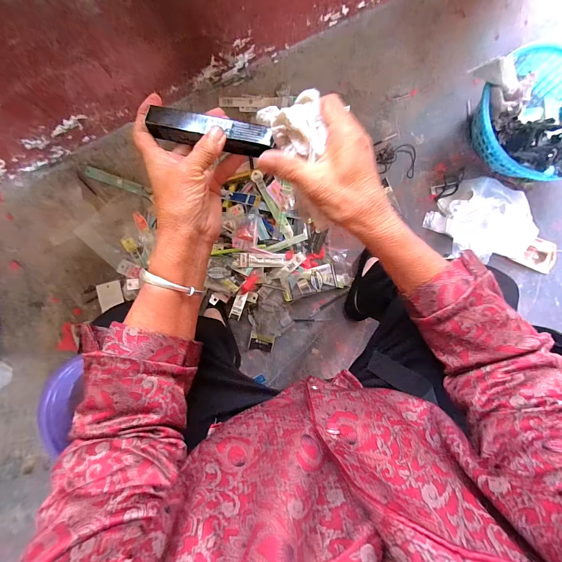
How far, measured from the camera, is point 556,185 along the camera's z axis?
78.9cm

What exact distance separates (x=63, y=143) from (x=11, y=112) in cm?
12.2

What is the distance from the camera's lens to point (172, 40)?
0.587m

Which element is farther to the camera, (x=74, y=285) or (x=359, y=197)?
(x=74, y=285)

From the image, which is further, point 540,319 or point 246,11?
point 540,319

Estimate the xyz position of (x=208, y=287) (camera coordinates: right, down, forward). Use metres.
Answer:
(-0.181, 0.016, 0.695)

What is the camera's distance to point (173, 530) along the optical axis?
0.549 ft

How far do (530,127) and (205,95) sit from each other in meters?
0.801

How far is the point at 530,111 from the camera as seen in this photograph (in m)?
0.731

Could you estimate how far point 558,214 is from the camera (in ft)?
2.636

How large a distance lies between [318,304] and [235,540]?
1.984ft

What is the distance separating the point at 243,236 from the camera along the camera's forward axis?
68.5 centimetres

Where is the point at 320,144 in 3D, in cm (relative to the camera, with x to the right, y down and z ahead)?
(3.4, -11.7, 23.9)

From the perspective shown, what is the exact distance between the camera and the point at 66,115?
64.3 cm

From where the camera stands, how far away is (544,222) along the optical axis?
32.14 inches

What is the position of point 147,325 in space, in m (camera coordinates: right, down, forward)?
(-0.118, 0.039, 0.246)

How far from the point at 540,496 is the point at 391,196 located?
72.6 cm

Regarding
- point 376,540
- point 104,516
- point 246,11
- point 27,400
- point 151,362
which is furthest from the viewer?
point 27,400

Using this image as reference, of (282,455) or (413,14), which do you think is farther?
(413,14)

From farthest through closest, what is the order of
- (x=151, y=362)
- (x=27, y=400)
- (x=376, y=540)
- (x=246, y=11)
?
(x=27, y=400) > (x=246, y=11) > (x=151, y=362) > (x=376, y=540)

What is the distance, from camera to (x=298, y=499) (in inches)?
6.97

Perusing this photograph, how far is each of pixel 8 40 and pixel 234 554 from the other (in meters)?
0.766

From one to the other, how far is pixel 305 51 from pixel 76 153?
67.3 centimetres
